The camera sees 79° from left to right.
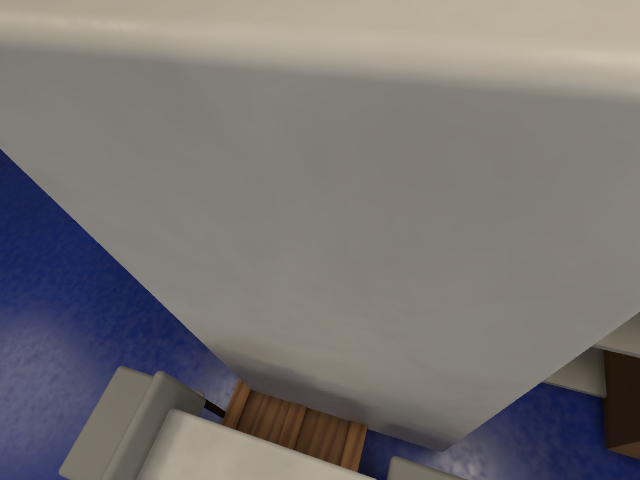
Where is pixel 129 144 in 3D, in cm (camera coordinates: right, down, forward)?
(-25.3, -12.7, 51.7)

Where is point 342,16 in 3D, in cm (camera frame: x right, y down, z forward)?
(2.0, -19.4, 33.8)

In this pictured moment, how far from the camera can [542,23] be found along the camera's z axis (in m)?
0.300

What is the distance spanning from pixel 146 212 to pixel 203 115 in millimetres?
309

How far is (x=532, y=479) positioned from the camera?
1733 millimetres

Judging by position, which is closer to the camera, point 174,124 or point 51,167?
point 174,124

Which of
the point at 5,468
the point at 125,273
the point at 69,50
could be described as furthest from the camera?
the point at 125,273

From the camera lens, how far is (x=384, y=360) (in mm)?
942

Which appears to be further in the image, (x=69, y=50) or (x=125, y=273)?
(x=125, y=273)

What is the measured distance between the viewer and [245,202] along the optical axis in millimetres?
548

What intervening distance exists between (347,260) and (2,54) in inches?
19.53

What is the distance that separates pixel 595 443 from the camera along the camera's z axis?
178.3cm

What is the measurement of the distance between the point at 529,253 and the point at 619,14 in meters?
0.245

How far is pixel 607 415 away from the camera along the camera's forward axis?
1802 millimetres

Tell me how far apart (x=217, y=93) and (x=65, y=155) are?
1.133ft

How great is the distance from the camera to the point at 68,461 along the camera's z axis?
1523 mm

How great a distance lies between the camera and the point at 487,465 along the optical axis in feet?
5.840

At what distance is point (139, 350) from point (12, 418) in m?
0.726

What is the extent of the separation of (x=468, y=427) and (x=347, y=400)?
0.436 m

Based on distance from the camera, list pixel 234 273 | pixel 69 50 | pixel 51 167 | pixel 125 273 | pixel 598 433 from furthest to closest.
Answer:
pixel 125 273
pixel 598 433
pixel 234 273
pixel 51 167
pixel 69 50

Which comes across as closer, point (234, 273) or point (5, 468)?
point (234, 273)

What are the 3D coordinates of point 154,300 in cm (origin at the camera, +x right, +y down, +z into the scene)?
(-104.4, 38.2, 245.5)

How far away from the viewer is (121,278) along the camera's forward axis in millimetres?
2576
